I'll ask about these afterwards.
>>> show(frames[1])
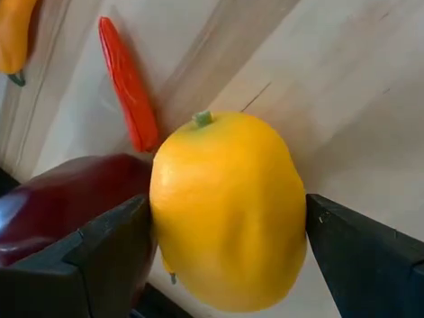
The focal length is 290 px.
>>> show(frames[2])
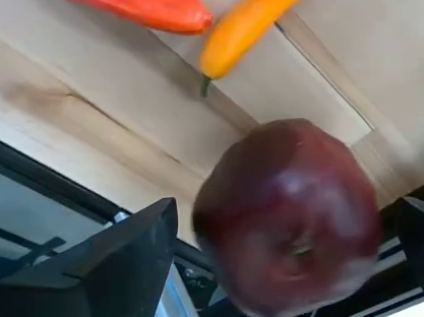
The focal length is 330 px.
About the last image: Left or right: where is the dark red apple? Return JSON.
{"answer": "right"}
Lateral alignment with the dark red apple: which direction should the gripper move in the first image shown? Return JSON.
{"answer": "left"}
